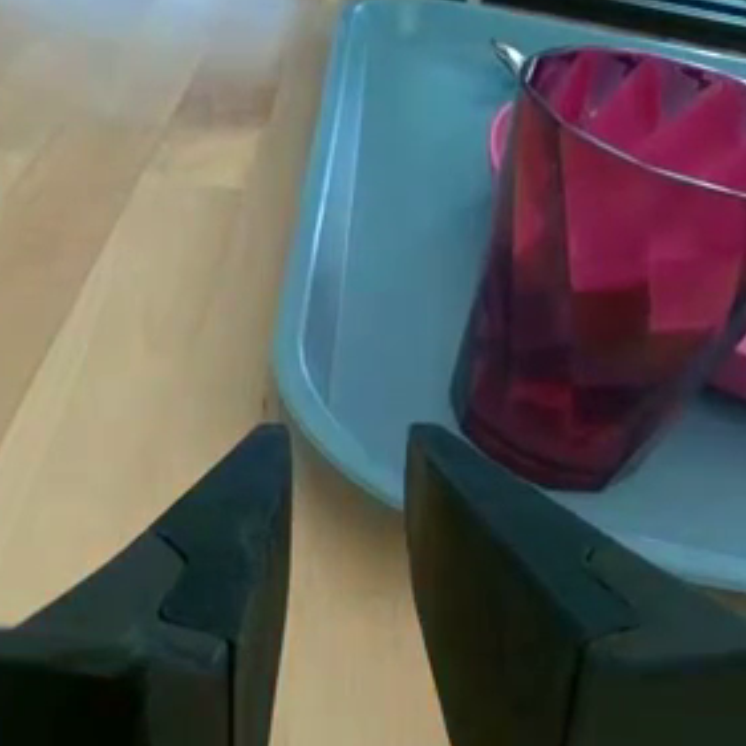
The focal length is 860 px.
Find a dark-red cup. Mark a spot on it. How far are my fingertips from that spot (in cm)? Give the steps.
Where the fingertips would meet: at (345, 459), depth ≈ 11.0 cm
Dark-red cup: at (678, 184), depth ≈ 20.2 cm
Ahead = object depth − fingertip depth = 20.2 − 11.0 = 9.2 cm
Right of the fingertips ≈ 8.7 cm
Down from the fingertips ≈ -4.9 cm
Distance = √(ahead² + right² + down²) = √(9.2² + 8.7² + (-4.9)²) = 13.6 cm
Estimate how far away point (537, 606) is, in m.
0.064
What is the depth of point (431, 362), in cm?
32.1
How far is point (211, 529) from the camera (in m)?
0.073
